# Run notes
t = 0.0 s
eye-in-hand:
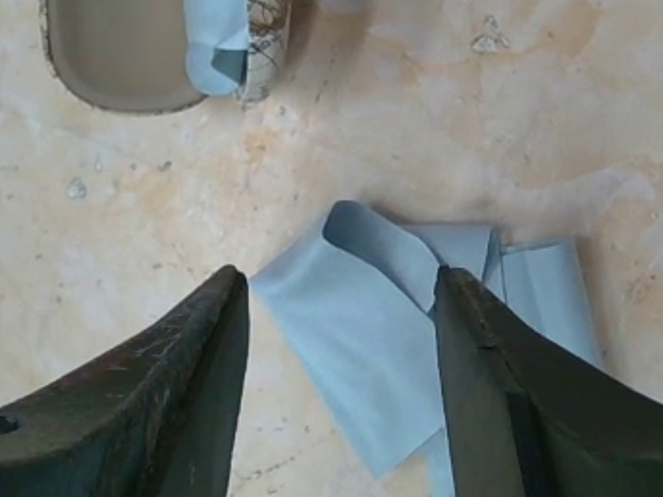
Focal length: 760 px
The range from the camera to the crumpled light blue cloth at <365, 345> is 23.9 centimeters.
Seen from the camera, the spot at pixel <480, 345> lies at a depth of 10.1 centimeters.
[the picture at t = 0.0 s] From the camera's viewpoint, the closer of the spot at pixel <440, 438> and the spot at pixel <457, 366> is the spot at pixel <457, 366>.
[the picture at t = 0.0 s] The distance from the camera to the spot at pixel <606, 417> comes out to 7.6 centimeters.
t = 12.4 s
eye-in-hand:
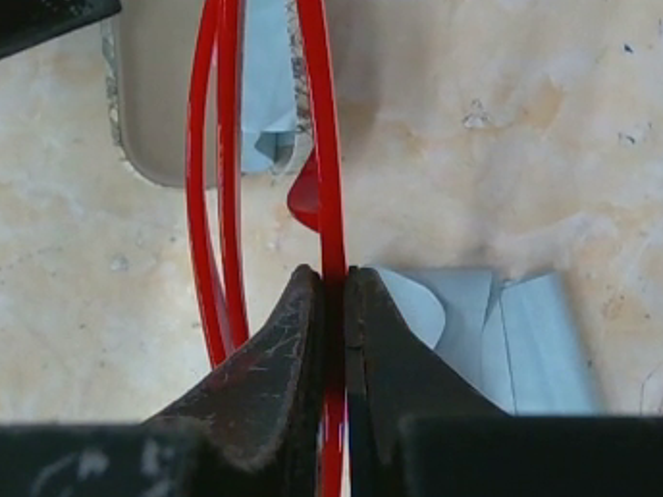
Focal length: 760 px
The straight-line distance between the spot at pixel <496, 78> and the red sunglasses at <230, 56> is 18.7 centimeters.
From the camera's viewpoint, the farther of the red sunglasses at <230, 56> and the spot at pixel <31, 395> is the spot at pixel <31, 395>.
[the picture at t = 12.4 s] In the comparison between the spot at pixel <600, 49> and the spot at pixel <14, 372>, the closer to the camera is the spot at pixel <600, 49>.
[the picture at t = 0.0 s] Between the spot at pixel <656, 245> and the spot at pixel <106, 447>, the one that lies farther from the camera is the spot at pixel <656, 245>.
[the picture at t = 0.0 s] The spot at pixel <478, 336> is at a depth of 10.5 centimeters.
